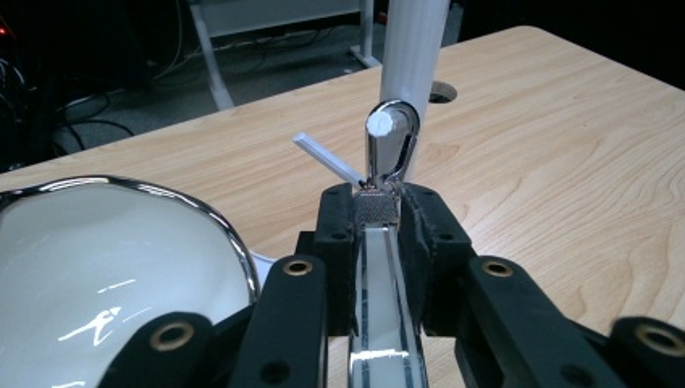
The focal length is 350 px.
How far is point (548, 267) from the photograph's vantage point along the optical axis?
248 mm

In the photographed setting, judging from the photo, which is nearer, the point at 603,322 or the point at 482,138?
the point at 603,322

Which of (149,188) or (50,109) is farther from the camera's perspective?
(50,109)

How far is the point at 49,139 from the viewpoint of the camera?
4.241ft

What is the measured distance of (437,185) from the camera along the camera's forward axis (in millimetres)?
302

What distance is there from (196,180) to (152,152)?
0.065 m

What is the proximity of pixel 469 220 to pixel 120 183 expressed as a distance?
23.6 cm

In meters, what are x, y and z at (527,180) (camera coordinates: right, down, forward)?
(0.164, -0.012, 0.306)

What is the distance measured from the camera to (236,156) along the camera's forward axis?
330 millimetres

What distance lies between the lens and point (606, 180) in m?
0.305

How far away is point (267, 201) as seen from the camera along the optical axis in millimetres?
291

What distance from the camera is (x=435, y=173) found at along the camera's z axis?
0.312m

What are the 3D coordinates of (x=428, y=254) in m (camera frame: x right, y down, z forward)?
(0.020, 0.014, 0.078)

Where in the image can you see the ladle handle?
[382, 243]

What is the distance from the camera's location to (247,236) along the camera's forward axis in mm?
267

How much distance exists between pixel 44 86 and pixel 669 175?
1.853 m

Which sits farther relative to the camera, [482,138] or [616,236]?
[482,138]

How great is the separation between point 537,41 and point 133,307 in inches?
22.48
